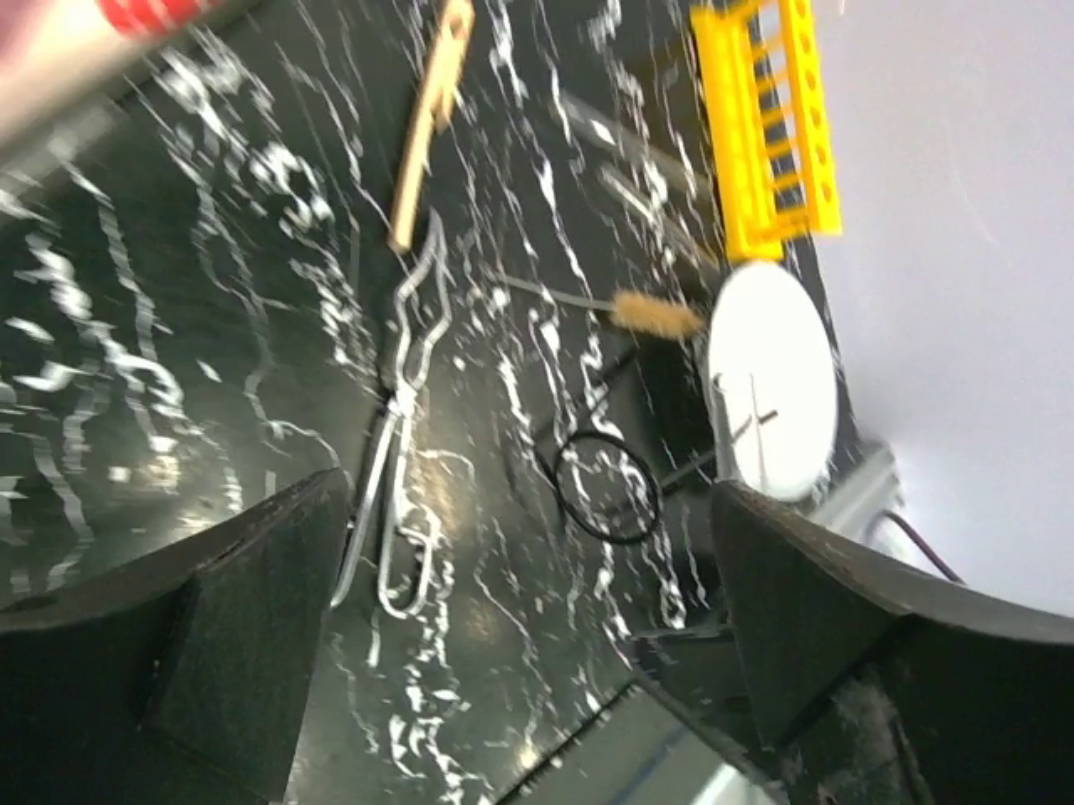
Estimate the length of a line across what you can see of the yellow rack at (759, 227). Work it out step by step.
True size ~ 9.9 cm
Opposite edges: (712, 136), (827, 119)
Size in the image = sqrt((827 - 712)**2 + (136 - 119)**2) = 116 px
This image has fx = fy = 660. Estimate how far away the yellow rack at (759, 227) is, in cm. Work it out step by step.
Distance = focal length * true size / size in the image = 660 * 9.9 / 116 = 56.3 cm
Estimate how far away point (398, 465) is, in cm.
36.6
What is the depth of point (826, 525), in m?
0.692
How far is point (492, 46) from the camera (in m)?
0.443
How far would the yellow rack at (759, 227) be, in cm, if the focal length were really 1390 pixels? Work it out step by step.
Distance = focal length * true size / size in the image = 1390 * 9.9 / 116 = 118.6 cm
